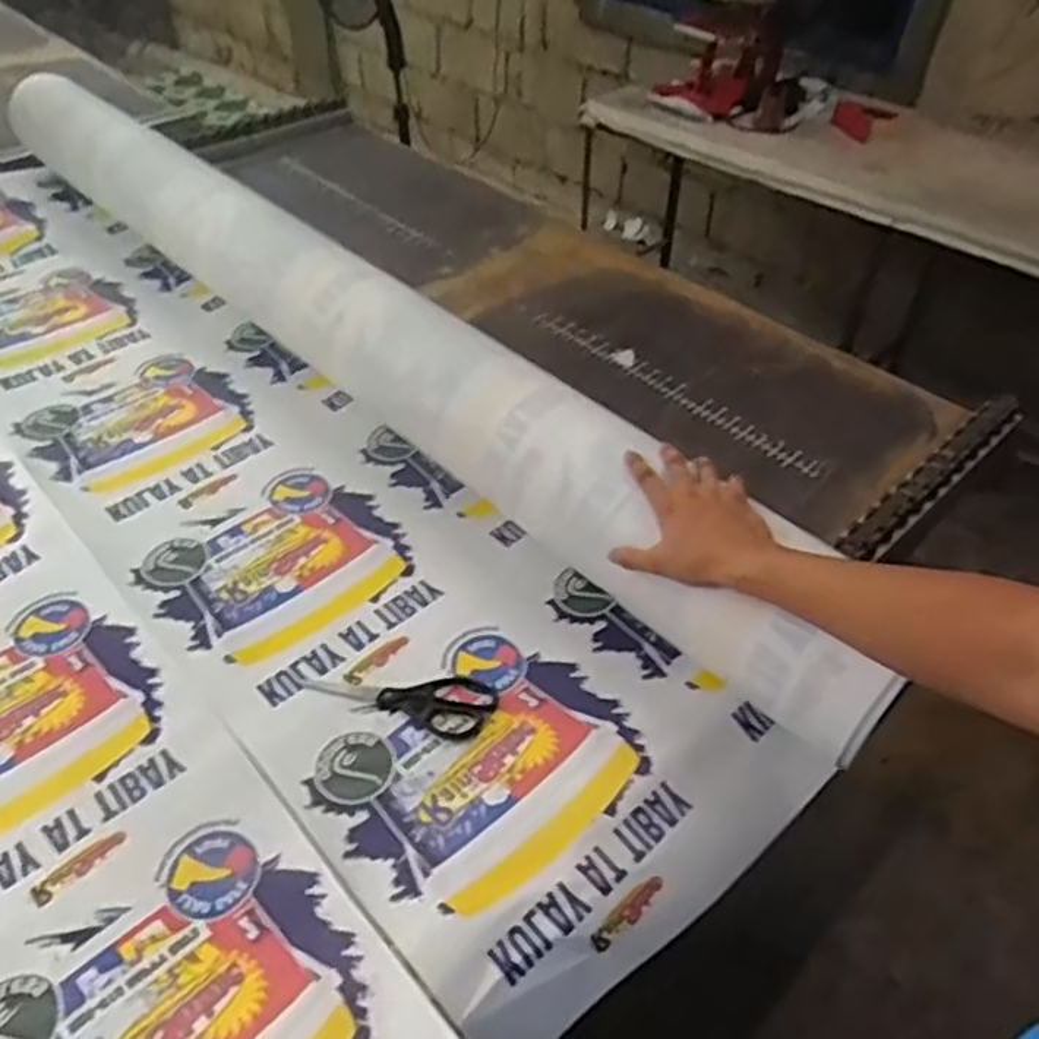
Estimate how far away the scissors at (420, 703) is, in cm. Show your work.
Edges: (307, 680), (468, 739)
Real size parallel to the image plane ≈ 17.3 cm
Apparent size = √((468 − 307)² + (739 − 680)²) = 171 px
Focal length ≈ 830 px
Depth = focal length × real size ÷ apparent size = 830 × 17.3 ÷ 171 = 84.0 cm
